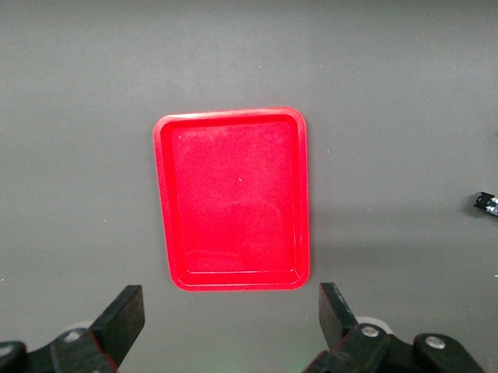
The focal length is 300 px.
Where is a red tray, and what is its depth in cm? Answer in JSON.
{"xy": [232, 167], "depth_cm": 55.7}
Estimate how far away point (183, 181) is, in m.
0.569
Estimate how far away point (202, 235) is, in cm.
58.7
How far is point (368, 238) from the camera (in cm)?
56.4
